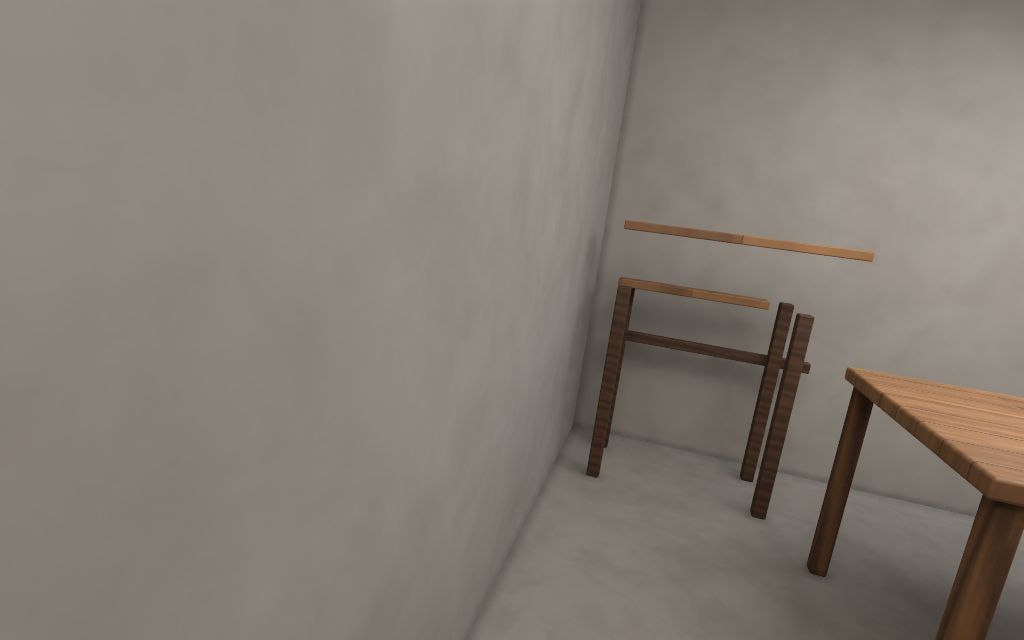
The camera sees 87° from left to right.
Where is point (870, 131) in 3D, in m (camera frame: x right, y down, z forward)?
(1.712, -0.900, 2.582)

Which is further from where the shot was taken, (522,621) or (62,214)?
(522,621)

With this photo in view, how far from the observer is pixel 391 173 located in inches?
27.00

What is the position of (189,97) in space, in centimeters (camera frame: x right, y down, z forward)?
(-23.4, -16.2, 39.3)

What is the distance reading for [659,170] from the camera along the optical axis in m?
2.870

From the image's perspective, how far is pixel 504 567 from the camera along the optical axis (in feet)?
6.083

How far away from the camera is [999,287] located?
8.317 ft

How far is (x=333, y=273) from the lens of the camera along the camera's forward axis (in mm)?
603

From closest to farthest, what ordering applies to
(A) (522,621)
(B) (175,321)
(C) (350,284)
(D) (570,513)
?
1. (B) (175,321)
2. (C) (350,284)
3. (A) (522,621)
4. (D) (570,513)

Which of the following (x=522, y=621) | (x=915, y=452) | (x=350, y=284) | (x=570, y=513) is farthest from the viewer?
(x=915, y=452)

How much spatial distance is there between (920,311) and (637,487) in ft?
5.355

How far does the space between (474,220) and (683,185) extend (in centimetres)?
215.0

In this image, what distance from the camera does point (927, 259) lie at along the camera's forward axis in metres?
2.597

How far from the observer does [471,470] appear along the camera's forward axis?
1286mm

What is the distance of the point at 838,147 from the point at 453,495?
2.555 m

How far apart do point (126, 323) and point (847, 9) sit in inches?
125.50

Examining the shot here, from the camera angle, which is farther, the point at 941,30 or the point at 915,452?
the point at 915,452

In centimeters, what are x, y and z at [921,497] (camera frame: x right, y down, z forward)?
(209.3, 90.7, 276.3)

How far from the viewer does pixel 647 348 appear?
9.944 ft

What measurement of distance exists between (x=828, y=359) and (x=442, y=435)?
2.478 metres

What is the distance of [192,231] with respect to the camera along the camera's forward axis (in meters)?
0.415

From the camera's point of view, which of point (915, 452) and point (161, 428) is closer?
point (161, 428)

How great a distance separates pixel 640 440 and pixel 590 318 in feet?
2.506
